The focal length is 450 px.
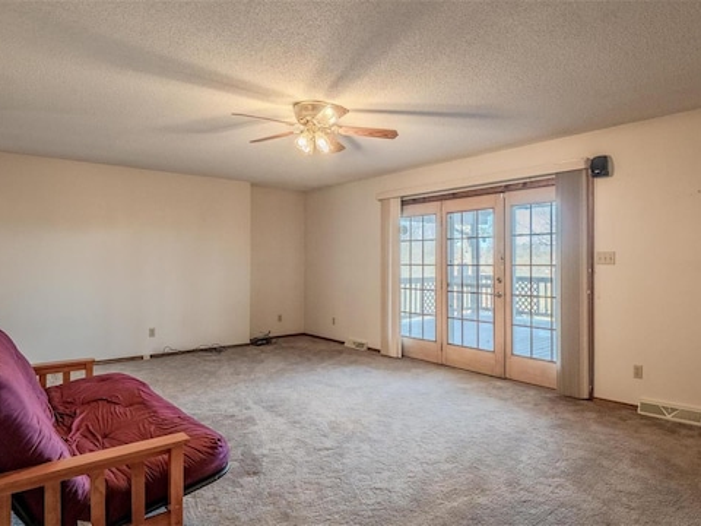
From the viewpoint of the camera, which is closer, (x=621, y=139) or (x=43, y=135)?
(x=621, y=139)

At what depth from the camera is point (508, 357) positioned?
14.7ft

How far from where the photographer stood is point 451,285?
5.13 m

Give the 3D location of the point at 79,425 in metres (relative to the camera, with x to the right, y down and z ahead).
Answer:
(-1.30, 0.79, 2.28)

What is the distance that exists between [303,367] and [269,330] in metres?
2.07

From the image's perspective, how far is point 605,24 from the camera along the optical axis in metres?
2.07

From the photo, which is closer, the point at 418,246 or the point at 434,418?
the point at 434,418

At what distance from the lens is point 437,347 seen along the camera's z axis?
5.27 m

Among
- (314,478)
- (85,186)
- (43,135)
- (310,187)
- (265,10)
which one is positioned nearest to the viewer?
(265,10)

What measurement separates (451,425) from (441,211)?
8.73 feet

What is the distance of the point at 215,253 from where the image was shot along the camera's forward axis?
21.0ft

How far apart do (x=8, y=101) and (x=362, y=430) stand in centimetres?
344

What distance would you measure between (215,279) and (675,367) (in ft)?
17.7

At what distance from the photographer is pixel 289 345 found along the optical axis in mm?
6524

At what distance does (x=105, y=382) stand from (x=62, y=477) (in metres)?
1.48

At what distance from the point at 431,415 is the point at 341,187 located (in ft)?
13.1

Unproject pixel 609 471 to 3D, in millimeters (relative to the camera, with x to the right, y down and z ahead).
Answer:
(1496, 1199, 2473)

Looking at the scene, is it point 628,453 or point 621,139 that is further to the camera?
point 621,139

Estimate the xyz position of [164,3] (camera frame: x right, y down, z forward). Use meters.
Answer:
(-0.81, -1.14, 2.06)

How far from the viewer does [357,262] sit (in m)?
6.37

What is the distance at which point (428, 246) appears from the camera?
5.41 m

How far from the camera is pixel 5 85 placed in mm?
3089

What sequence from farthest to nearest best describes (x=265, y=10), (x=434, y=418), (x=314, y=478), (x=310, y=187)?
(x=310, y=187)
(x=434, y=418)
(x=314, y=478)
(x=265, y=10)
